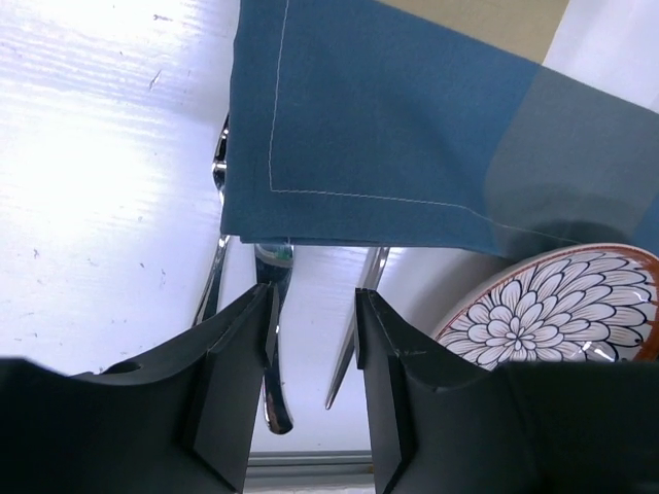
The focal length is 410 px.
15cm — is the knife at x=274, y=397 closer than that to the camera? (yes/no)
no

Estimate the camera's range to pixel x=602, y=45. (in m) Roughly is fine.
roughly 0.21m

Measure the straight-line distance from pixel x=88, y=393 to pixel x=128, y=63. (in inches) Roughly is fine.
roughly 7in

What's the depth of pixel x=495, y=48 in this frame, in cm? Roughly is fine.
roughly 20cm

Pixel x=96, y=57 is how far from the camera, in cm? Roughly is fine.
roughly 17cm

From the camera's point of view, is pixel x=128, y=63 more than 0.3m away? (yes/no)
no

